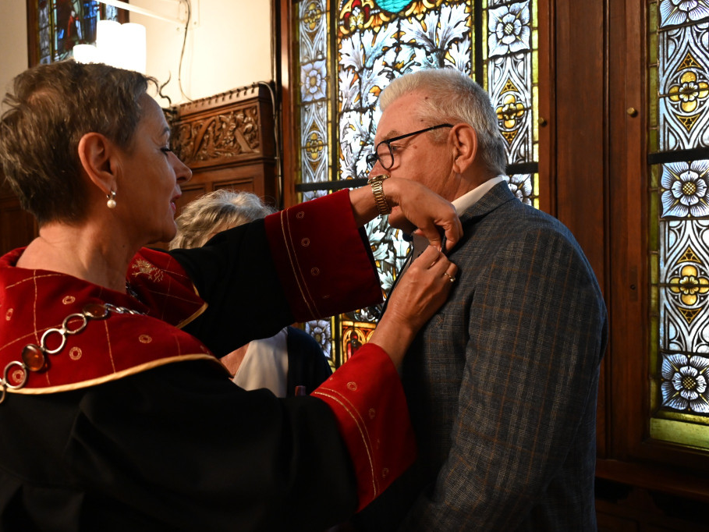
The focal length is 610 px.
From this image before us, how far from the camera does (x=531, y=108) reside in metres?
2.67

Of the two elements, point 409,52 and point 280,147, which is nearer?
point 409,52

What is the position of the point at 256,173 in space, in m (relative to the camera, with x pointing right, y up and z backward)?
(-0.61, 0.58, -3.83)

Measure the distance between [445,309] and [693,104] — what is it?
5.14 feet

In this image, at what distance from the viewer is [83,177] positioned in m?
1.10

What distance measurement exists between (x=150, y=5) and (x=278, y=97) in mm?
1643

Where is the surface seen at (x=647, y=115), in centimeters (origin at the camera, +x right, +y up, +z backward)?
(111, 57, -231)

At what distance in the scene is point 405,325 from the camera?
1.26 meters

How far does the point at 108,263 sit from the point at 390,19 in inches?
99.9

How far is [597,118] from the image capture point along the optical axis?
2.42 metres

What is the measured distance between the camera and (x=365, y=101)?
3369 mm

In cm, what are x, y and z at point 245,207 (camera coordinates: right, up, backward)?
(-41, 22, -229)

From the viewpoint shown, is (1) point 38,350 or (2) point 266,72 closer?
(1) point 38,350

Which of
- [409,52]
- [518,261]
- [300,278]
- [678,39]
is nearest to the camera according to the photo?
[518,261]

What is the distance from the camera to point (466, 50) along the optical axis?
2925mm

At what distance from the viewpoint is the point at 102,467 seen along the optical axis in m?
0.91

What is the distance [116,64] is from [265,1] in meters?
1.20

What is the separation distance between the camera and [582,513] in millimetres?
1294

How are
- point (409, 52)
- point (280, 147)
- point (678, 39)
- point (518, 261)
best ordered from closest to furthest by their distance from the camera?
point (518, 261)
point (678, 39)
point (409, 52)
point (280, 147)

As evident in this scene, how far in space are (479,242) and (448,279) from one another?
115mm

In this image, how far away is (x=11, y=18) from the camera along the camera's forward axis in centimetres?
661

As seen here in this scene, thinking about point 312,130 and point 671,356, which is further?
point 312,130

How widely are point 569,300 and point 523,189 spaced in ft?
5.30
